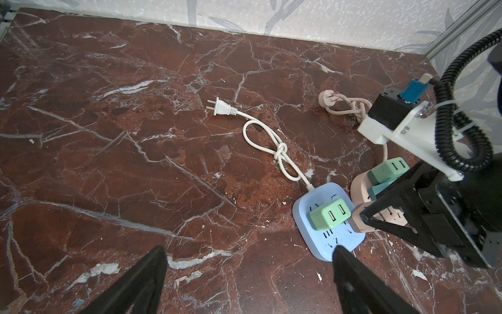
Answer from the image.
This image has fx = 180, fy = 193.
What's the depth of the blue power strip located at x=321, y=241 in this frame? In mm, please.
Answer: Close to 262 mm.
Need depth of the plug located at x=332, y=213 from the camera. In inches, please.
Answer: Roughly 9.2 in from the viewpoint.
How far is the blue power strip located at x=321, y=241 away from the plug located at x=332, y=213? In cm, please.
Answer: Roughly 5.6 cm.
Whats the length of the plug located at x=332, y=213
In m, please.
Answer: Looks like 0.053 m.
